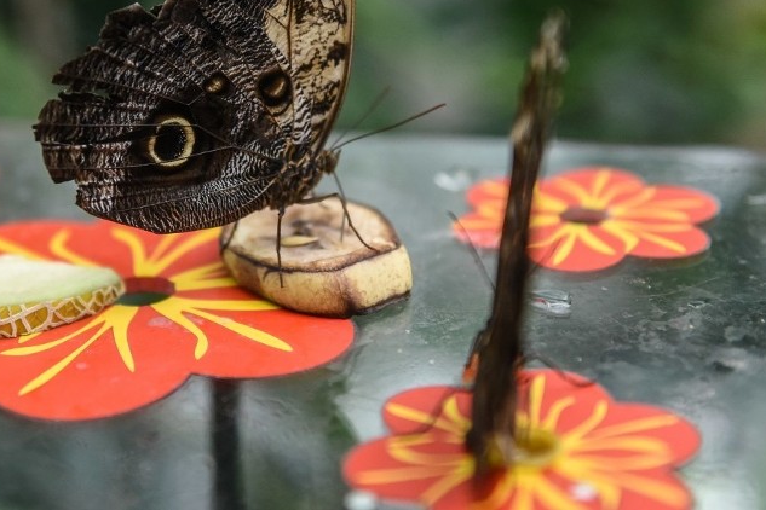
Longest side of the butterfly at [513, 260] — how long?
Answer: 8.5 cm.
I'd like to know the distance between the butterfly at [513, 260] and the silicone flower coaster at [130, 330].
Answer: 10.5 cm.
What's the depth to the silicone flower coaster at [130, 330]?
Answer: 35.3 cm.
